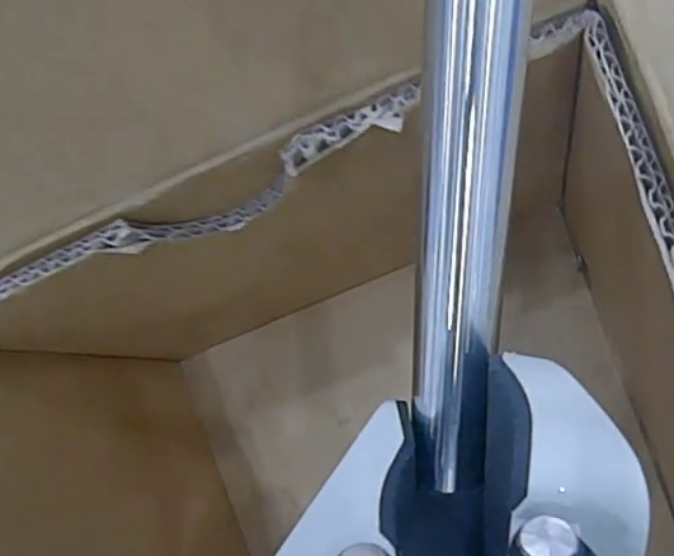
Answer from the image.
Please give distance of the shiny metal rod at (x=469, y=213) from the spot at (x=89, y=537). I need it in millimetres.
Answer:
Somewhere around 210 millimetres.
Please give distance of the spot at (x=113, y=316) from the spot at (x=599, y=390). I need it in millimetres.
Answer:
Somewhere around 214 millimetres.
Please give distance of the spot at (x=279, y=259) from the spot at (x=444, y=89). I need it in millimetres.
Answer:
Somewhere around 157 millimetres.
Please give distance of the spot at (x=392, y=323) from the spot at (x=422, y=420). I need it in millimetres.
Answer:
Somewhere around 194 millimetres.
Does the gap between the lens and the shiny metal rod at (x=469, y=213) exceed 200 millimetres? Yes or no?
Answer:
no
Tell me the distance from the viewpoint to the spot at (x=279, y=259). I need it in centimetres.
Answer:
That's 25.6 centimetres.
